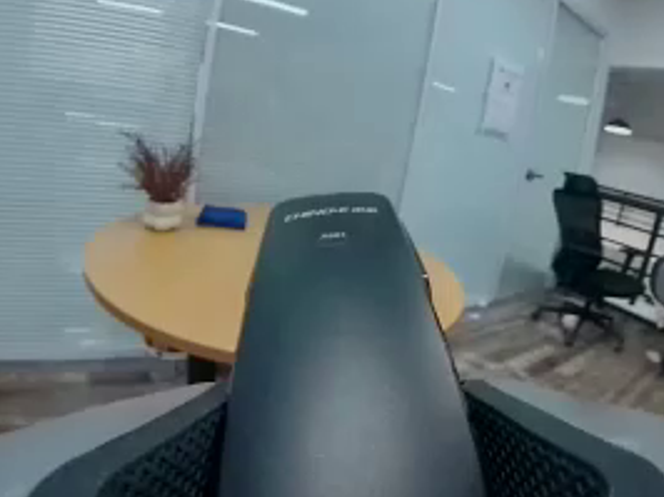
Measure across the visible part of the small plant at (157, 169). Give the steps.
True span ≈ 17.8 cm
Edges: (125, 164), (192, 175)
Span in pixels = √((192 - 125)² + (175 - 164)²) = 68 px
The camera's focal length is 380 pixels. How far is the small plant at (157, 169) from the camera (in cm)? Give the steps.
Distance from the camera = focal length × true span / span in pixels = 380 × 17.8 / 68 = 99.5 cm
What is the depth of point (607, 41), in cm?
268.3
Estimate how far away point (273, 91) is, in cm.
148.1
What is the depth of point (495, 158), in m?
2.29
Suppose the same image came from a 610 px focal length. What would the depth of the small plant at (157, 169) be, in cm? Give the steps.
Distance from the camera = focal length × true span / span in pixels = 610 × 17.8 / 68 = 159.7 cm
